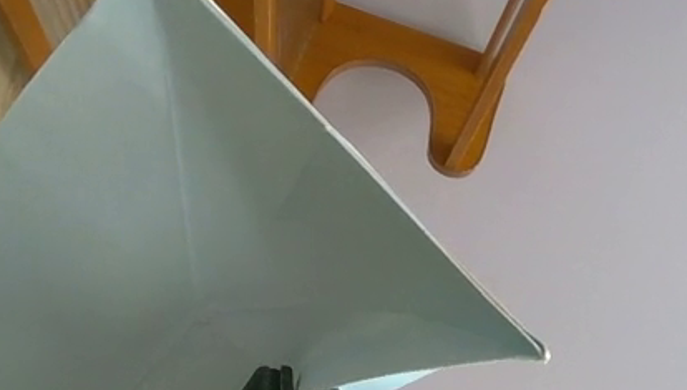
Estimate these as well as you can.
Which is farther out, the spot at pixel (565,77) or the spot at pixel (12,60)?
the spot at pixel (565,77)
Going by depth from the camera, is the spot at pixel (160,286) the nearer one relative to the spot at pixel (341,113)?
yes
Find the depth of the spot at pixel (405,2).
576 millimetres
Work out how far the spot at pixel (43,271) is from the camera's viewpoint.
165 millimetres
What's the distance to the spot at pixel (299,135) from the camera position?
149 millimetres
